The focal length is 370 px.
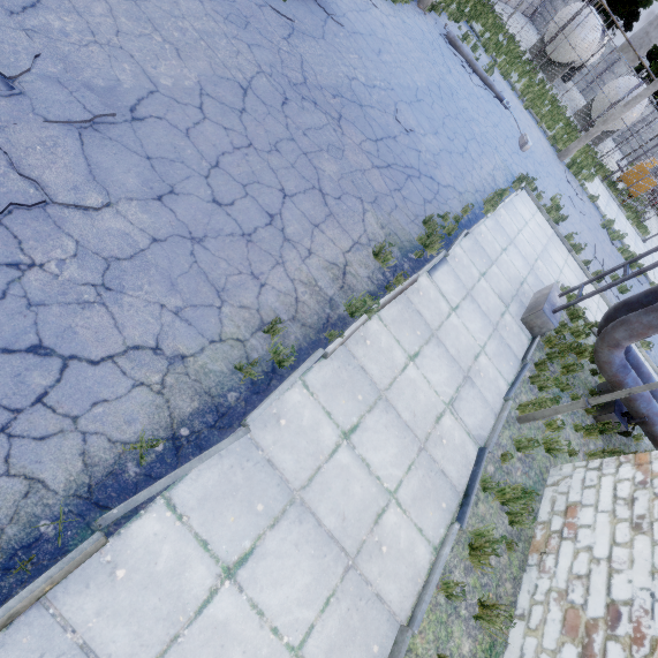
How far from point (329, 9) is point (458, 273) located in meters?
7.97

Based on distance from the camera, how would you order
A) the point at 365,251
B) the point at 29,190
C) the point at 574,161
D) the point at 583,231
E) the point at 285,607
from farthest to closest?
the point at 574,161 → the point at 583,231 → the point at 365,251 → the point at 29,190 → the point at 285,607

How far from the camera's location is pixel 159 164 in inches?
198

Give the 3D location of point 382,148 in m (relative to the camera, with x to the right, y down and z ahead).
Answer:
(1.25, -4.16, 8.66)

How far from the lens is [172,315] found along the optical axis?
422cm

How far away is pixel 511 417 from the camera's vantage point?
23.0ft

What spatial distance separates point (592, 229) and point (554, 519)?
1623cm

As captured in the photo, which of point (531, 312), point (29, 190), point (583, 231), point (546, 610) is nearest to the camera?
point (29, 190)

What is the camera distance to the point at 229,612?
10.8ft

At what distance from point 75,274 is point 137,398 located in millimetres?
1411

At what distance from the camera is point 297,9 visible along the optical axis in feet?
30.1

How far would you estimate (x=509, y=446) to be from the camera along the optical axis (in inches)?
260

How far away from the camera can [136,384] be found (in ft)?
12.2

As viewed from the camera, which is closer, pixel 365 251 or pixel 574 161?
pixel 365 251

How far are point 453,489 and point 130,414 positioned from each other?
14.7 ft

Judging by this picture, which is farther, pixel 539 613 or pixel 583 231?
pixel 583 231

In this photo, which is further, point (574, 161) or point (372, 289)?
point (574, 161)

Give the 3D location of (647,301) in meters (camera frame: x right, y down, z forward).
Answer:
(7.29, -0.62, 8.15)

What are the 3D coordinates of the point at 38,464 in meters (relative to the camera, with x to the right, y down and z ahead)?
(-2.36, 1.11, 3.06)

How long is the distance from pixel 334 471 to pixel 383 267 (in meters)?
3.79

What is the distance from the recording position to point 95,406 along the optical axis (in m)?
3.45

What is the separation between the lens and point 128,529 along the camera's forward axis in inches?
125

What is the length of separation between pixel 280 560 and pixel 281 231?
14.3 feet
